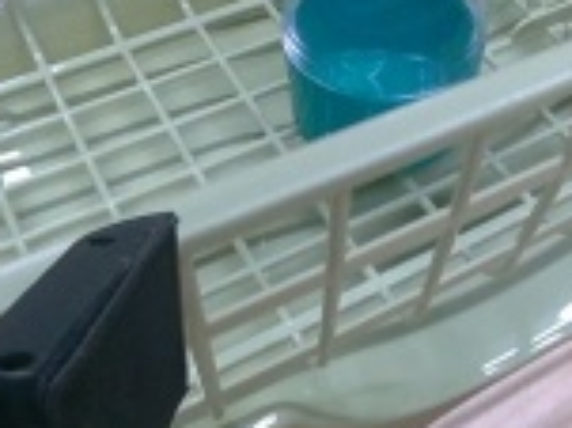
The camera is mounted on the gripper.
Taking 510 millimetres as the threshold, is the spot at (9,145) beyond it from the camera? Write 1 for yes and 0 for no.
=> 0
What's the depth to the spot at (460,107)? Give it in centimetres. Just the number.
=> 13.0
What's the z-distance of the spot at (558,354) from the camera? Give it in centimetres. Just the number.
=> 26.8
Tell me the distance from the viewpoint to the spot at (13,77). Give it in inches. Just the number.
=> 12.9
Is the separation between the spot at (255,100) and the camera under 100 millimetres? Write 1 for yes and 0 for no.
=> 0
